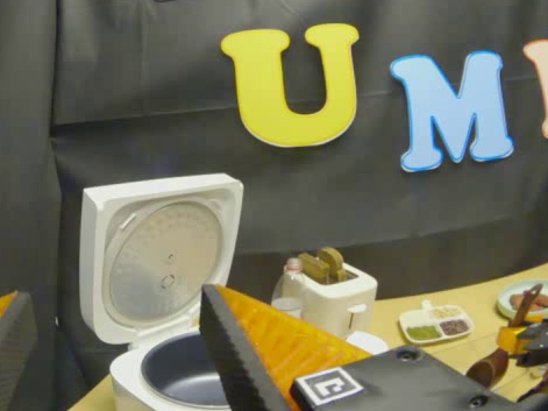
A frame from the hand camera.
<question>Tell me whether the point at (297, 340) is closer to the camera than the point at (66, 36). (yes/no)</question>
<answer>Yes.</answer>
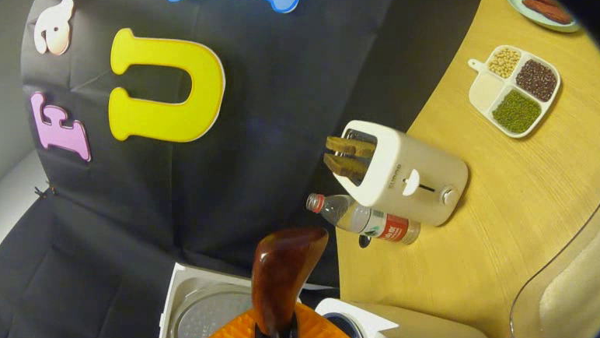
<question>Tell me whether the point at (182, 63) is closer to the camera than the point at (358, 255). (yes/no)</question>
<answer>Yes.</answer>
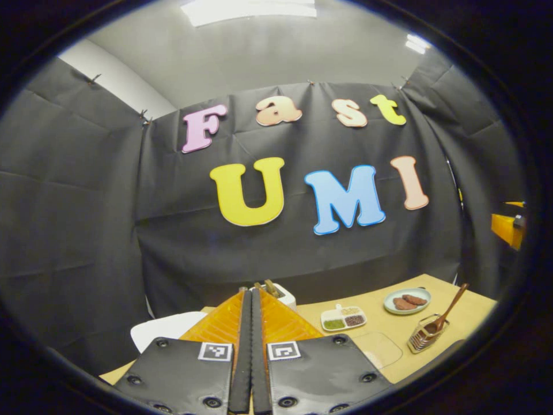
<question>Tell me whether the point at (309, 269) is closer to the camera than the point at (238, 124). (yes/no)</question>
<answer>Yes.</answer>
